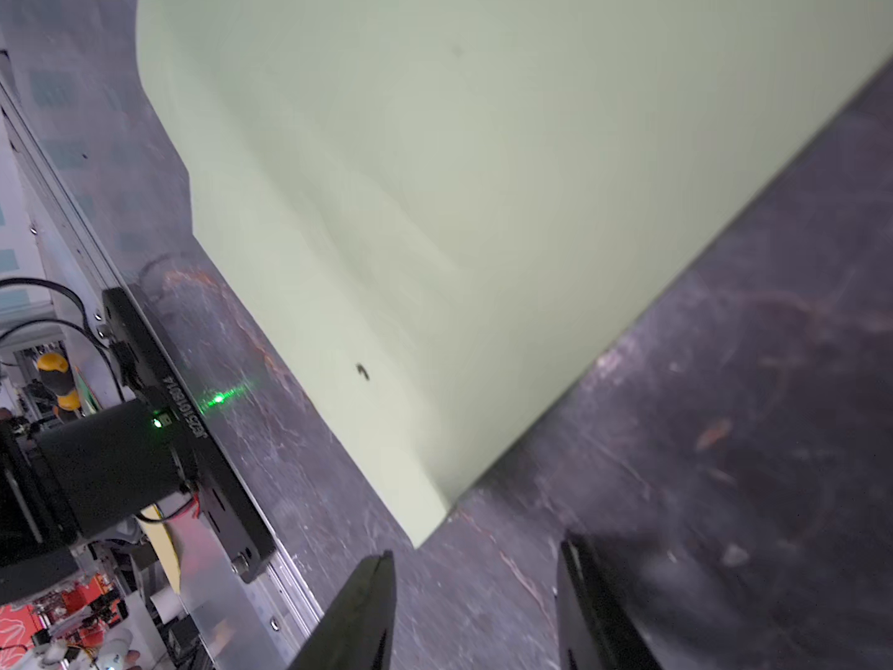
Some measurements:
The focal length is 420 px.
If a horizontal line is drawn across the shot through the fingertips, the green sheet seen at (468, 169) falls above it.
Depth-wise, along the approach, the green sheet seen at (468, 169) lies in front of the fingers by 0.020 metres.
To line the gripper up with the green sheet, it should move 0.001 metres to the left and 0.082 metres up.
